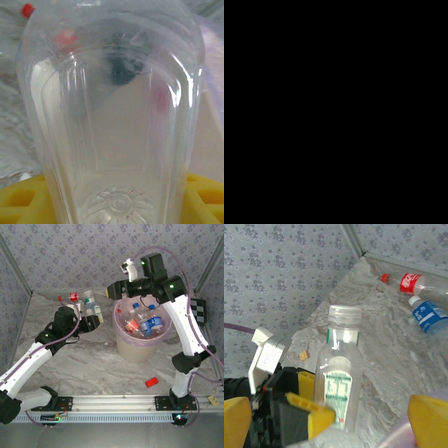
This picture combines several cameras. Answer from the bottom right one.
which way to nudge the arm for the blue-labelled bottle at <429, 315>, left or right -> right
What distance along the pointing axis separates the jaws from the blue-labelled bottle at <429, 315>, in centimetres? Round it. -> 36 centimetres from the fingertips.
